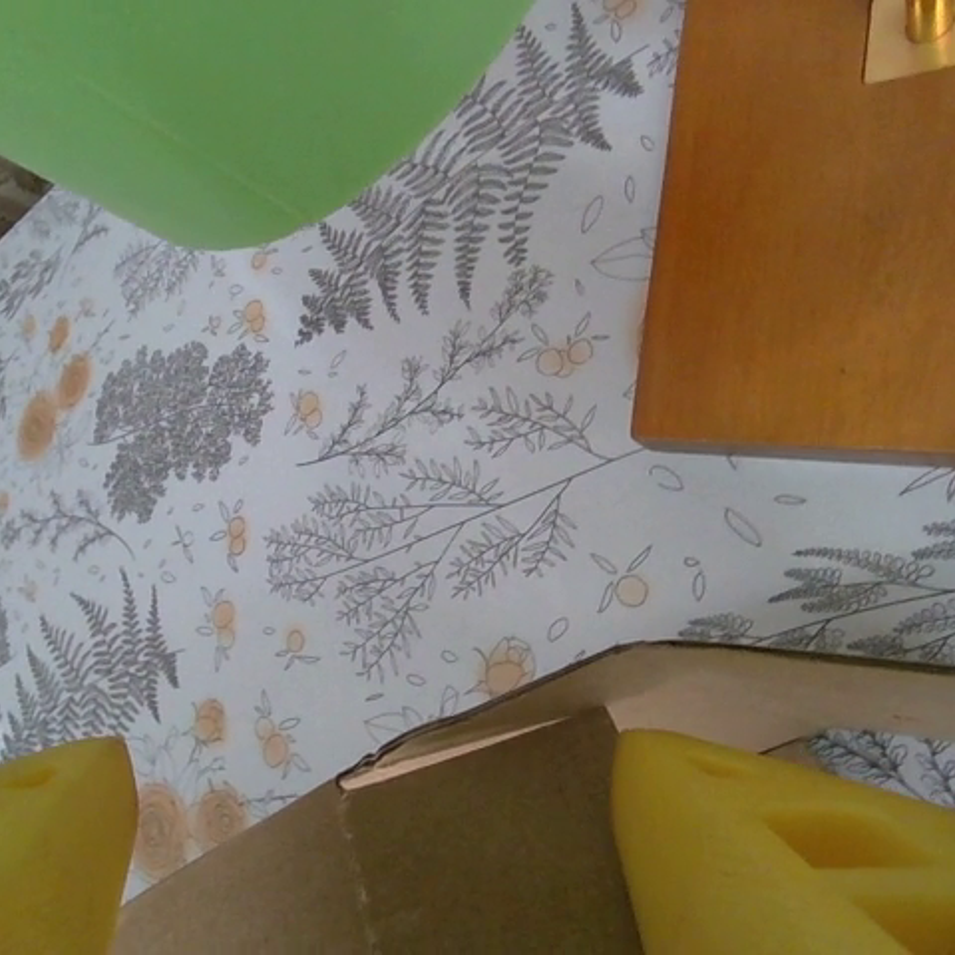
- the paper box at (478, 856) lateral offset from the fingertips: right by 0.6 inches
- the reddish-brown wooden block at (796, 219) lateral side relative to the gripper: right
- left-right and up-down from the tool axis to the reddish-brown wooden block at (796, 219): right by 4.3 inches, up by 1.9 inches
